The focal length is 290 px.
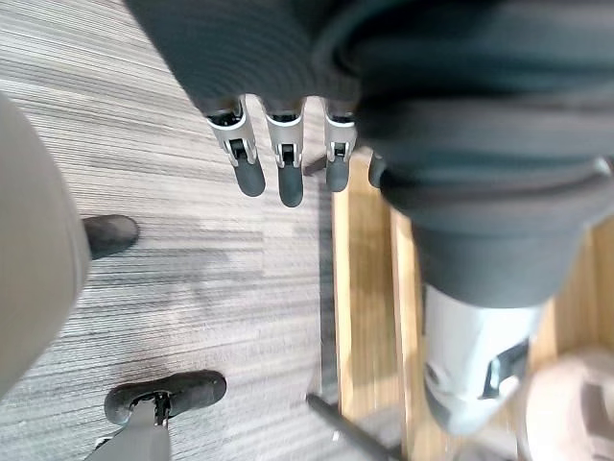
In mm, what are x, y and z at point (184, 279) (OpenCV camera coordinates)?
(-240, 78, 527)

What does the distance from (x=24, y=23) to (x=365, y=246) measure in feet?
2.24

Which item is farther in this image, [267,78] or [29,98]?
[29,98]

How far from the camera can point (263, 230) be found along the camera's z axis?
2.005 feet

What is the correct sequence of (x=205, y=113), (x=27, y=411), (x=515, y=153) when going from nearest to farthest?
(x=515, y=153) < (x=205, y=113) < (x=27, y=411)

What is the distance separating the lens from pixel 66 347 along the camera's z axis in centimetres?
43.8

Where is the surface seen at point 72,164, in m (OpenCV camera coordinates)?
(-0.386, -0.113, 0.456)

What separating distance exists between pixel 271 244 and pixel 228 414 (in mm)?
336

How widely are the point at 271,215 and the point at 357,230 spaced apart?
18.6cm

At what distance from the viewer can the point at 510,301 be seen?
6.3 cm

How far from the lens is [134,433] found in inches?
13.94

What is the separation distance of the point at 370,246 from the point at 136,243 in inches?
17.34

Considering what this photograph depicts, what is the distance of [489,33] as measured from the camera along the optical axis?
0.130ft

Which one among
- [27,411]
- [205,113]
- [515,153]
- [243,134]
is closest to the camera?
[515,153]

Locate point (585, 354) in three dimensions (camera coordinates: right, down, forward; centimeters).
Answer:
(28.4, 12.5, 30.3)

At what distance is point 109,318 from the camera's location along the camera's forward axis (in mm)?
468

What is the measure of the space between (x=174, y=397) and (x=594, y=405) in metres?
0.55

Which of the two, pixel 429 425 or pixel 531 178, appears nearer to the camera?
pixel 531 178

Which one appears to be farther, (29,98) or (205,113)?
(29,98)

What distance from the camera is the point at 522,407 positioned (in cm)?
26.6

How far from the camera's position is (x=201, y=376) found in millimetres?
515

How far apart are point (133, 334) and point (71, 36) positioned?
50.2cm

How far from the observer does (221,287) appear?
0.56 metres
